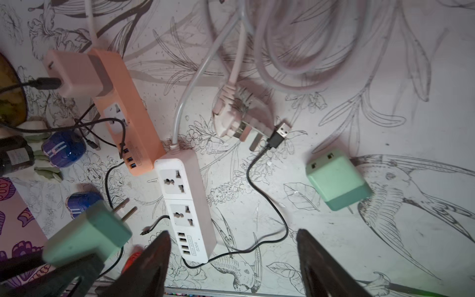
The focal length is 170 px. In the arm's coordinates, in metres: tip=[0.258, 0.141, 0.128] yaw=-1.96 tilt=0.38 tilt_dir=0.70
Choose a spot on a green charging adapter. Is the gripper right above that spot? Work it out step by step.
Green charging adapter: at (337, 181)
Spot straight below the gripper: (267, 160)
Gap right in the image ≈ 0.070 m
Gap up in the image ≈ 0.000 m
Image right, in the arm's axes = (cos(yaw), sin(yaw)) = (cos(-1.96), sin(-1.96)) = (-0.379, -0.925)
Image up, in the arm's axes = (-sin(yaw), cos(yaw)) = (0.925, -0.379)
Move = gap right · image right + gap up · image up = 0.070 · (-0.379, -0.925) + 0.000 · (0.925, -0.379) = (-0.027, -0.065) m
New position = tip + move = (0.258, 0.141) + (-0.027, -0.065) = (0.231, 0.076) m
Length of the move = √((-0.027)² + (-0.065)²) = 0.070 m
Lined up (within 0.02 m)? 0.070 ≥ 0.02, so no
